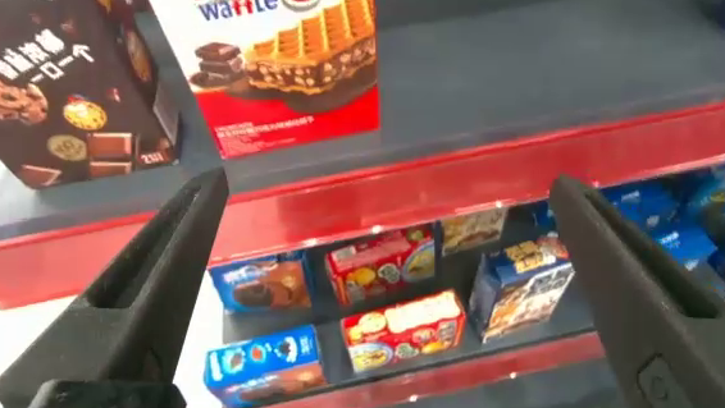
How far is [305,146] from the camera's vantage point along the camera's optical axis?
0.709 feet

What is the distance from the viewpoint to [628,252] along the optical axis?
91mm

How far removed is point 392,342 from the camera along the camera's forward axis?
1.508 ft

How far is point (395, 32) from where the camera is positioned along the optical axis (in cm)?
26.1

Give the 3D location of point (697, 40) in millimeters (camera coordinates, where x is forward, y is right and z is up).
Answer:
(233, 185, 90)

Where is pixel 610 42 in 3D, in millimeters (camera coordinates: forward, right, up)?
(236, 139, 91)

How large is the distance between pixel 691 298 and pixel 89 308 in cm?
11.5

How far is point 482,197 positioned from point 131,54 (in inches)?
7.31

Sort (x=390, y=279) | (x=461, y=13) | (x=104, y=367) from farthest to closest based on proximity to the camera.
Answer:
1. (x=390, y=279)
2. (x=461, y=13)
3. (x=104, y=367)

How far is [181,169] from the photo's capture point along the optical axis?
214 mm

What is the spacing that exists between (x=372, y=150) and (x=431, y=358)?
363mm

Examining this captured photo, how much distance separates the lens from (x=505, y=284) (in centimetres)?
41.9

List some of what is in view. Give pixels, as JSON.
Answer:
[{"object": "shelf", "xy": [523, 63]}]

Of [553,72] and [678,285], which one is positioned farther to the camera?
[553,72]

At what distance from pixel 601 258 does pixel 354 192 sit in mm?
131

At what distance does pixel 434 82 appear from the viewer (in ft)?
0.761

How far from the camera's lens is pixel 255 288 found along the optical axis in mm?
521

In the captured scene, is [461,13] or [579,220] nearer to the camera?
[579,220]
